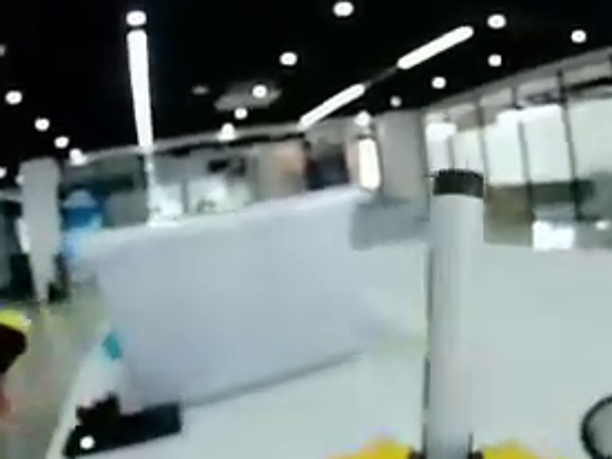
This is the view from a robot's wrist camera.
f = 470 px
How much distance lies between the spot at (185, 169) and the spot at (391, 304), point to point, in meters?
5.49 m
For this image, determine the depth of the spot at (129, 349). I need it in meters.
0.58 m
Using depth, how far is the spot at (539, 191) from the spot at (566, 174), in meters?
0.37 m
